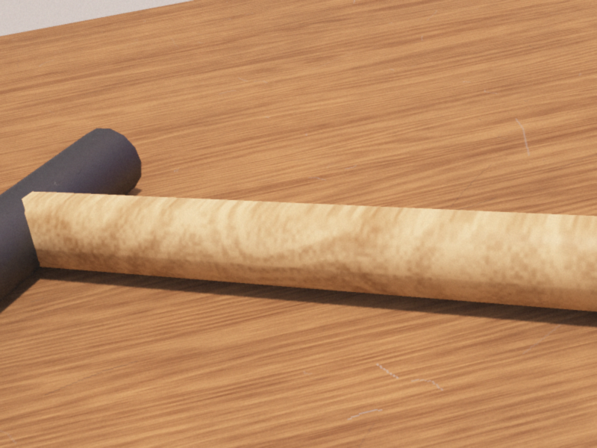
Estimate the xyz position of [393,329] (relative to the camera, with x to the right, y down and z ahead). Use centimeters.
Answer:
(2.6, 2.8, 26.0)

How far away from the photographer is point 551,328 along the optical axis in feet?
0.821

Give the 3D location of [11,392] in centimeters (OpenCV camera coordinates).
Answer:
(-7.7, 4.5, 25.9)

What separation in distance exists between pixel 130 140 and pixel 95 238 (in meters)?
0.133

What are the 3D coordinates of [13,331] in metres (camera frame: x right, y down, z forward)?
(-0.085, 0.032, 0.288)

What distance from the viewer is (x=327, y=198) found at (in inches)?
13.39

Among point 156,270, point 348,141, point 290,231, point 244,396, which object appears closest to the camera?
point 244,396

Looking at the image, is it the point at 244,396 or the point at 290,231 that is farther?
the point at 290,231

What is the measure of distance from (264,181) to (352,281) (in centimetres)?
10.3

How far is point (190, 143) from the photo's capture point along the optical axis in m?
0.408

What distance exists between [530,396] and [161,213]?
123mm

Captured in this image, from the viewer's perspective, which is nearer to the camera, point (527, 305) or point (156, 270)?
point (527, 305)

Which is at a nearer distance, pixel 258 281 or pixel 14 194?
pixel 258 281

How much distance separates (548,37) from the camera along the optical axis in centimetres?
46.9

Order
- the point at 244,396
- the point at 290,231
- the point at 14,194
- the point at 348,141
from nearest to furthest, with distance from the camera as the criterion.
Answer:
the point at 244,396, the point at 290,231, the point at 14,194, the point at 348,141

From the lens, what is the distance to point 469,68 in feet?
1.459

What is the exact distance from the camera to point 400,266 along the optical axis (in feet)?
0.850

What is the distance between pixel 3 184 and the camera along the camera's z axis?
1.301 ft

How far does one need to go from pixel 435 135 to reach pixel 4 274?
173 mm

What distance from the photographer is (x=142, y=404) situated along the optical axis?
0.807 ft

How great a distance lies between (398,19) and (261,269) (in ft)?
0.968

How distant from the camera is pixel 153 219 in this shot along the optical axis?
0.950ft
